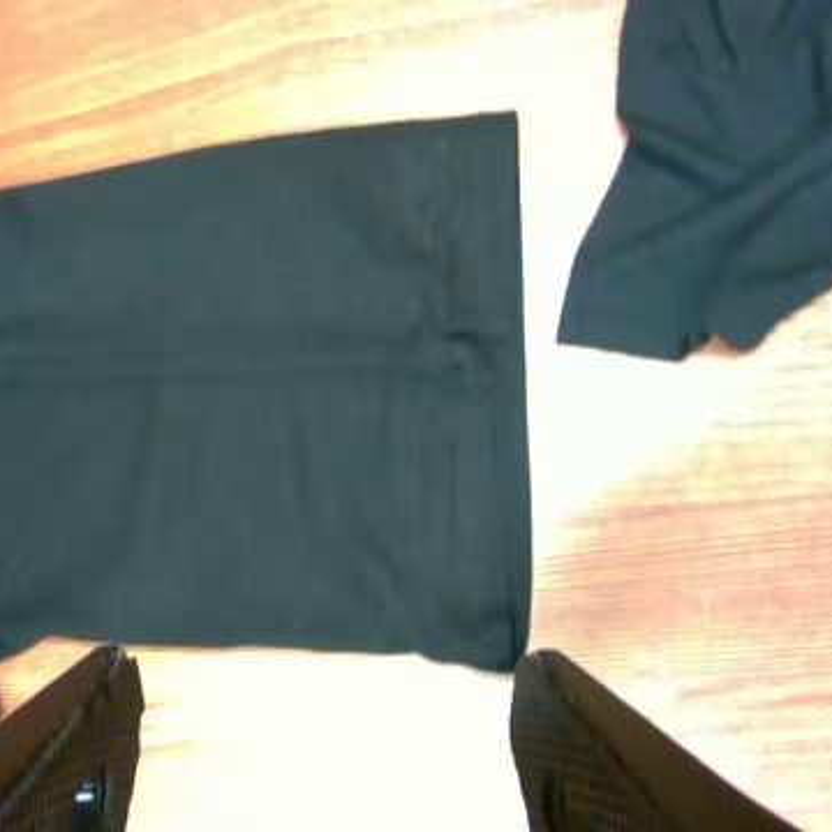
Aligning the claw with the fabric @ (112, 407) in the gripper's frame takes 5 inches left and 5 inches down.
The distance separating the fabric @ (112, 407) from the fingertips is 16 inches.
